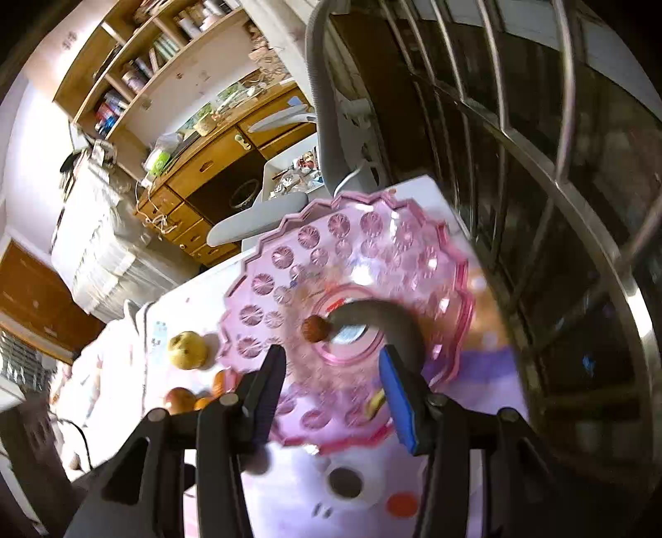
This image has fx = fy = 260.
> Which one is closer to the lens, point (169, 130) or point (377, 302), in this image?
Point (377, 302)
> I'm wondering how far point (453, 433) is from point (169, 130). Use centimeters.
191.4 cm
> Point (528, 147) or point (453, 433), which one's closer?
Point (453, 433)
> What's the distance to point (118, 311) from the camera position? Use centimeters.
162.7 cm
